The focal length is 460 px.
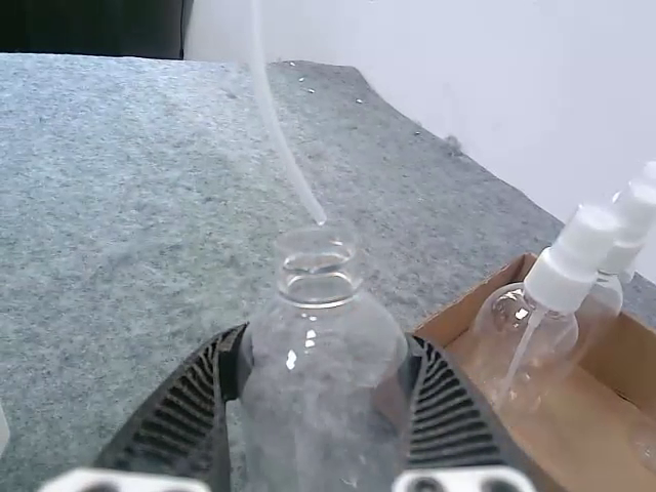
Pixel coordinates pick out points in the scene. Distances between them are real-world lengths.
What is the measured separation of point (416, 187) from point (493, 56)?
180mm

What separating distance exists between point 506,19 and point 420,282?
12.74 inches

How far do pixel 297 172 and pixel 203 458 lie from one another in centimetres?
36.0

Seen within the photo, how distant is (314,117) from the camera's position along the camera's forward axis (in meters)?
0.537

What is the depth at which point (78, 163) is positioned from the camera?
1.164ft

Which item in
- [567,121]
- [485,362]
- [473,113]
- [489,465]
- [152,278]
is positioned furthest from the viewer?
[473,113]

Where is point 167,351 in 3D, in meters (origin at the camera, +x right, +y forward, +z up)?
(-0.090, 0.246, -0.055)

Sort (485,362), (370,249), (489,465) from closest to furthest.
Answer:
(489,465) < (485,362) < (370,249)

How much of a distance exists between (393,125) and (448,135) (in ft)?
0.232

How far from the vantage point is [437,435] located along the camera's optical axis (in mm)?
88

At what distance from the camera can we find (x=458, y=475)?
0.074m

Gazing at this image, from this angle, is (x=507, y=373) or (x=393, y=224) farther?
(x=393, y=224)

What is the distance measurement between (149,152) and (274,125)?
14.6 cm

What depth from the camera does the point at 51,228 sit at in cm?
29.5

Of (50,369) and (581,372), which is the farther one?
(581,372)

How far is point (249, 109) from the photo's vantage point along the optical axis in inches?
20.05

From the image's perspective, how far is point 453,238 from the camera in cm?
40.9

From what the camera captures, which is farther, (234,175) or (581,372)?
(234,175)

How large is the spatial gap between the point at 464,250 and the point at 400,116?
27.9cm

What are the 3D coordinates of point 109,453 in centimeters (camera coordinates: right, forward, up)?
(-3.8, 7.7, -3.4)

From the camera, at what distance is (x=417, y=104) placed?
0.609 metres

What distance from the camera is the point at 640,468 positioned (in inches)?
10.28

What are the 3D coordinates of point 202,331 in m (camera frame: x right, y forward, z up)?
(-0.076, 0.260, -0.048)
